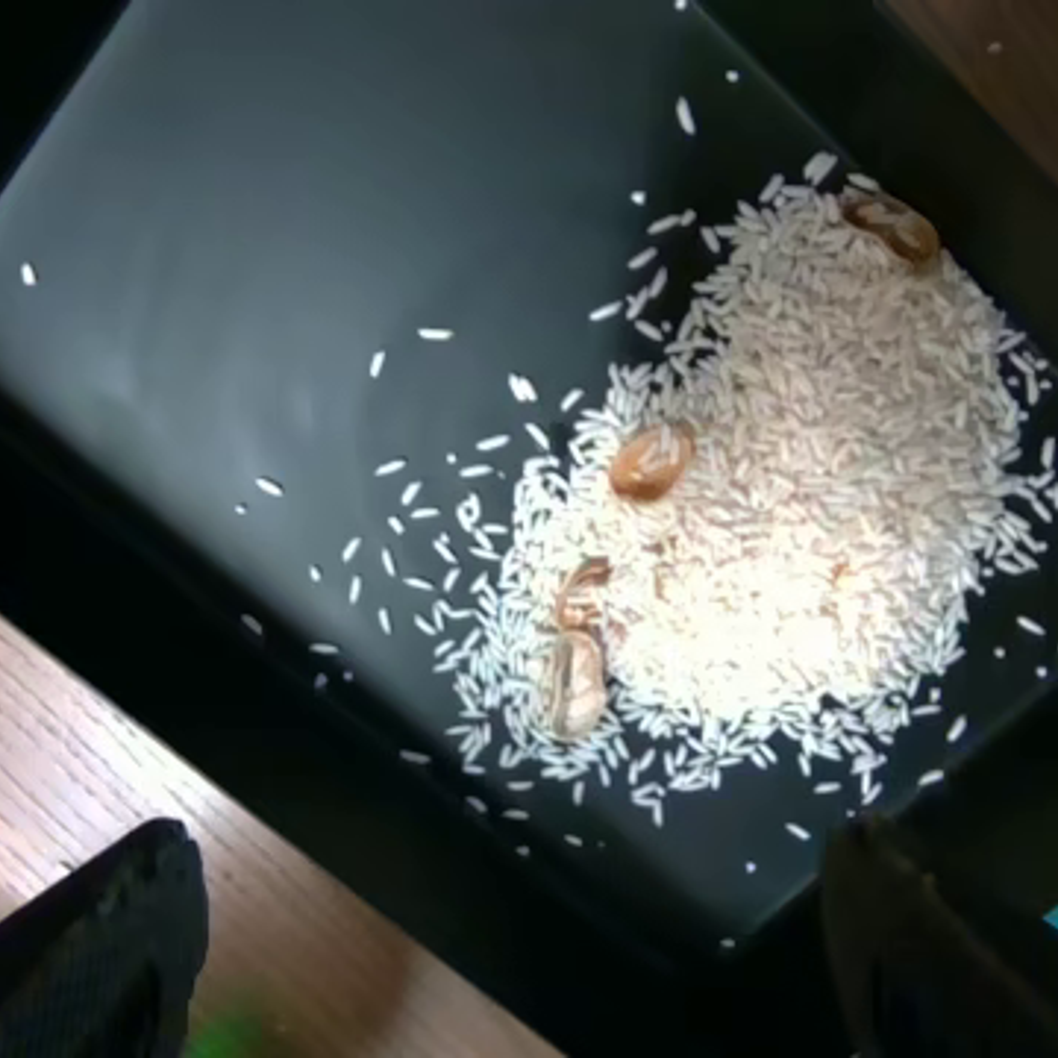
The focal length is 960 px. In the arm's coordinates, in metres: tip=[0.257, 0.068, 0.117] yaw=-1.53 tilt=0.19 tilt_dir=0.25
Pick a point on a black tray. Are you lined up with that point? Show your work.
Black tray: at (127, 577)
Spot straight below the gripper: (523, 536)
Gap right in the picture ≈ -0.091 m
Gap up in the picture ≈ -0.011 m
Picture right, in the arm's axes = (cos(yaw), sin(yaw)) = (cos(-1.53), sin(-1.53)) = (0.041, -0.999)
Picture up, in the arm's axes = (-sin(yaw), cos(yaw)) = (0.999, 0.041)
Move = gap right × picture right + gap up × picture up = -0.091 × (0.041, -0.999) + (-0.011) × (0.999, 0.041) = (-0.015, 0.090) m
Target = tip + move = (0.257, 0.068) + (-0.015, 0.090) = (0.242, 0.158) m
Distance to move = √((-0.015)² + 0.090²) = 0.091 m
Lined up (within 0.02 m)? 0.091 ≥ 0.02, so no
